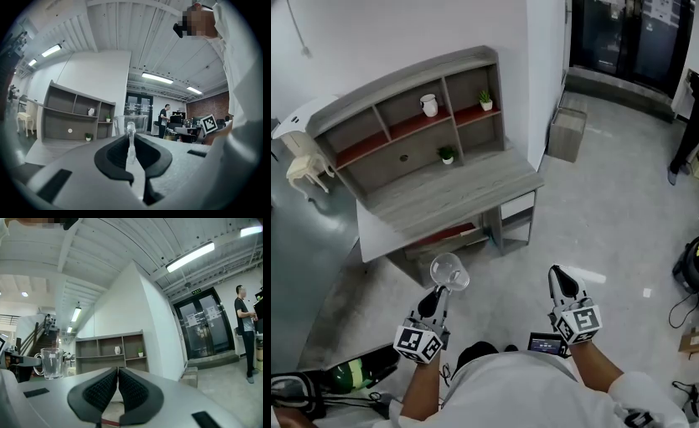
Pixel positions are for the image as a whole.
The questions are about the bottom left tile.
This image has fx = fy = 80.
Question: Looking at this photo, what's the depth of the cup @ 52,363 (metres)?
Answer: About 0.16 metres

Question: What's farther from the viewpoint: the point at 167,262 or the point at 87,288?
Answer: The point at 87,288

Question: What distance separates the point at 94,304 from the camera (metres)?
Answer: About 2.65 metres

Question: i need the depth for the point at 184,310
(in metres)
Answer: About 3.13 metres

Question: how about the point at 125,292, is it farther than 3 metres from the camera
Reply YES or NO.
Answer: NO

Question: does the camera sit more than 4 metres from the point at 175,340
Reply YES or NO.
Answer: NO

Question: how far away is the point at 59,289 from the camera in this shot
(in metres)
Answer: About 1.45 metres

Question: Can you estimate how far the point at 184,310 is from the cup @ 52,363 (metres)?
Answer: About 3.99 metres

